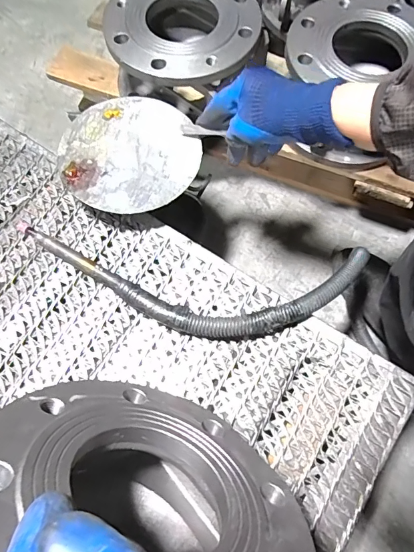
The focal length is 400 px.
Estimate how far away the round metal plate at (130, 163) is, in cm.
47.5
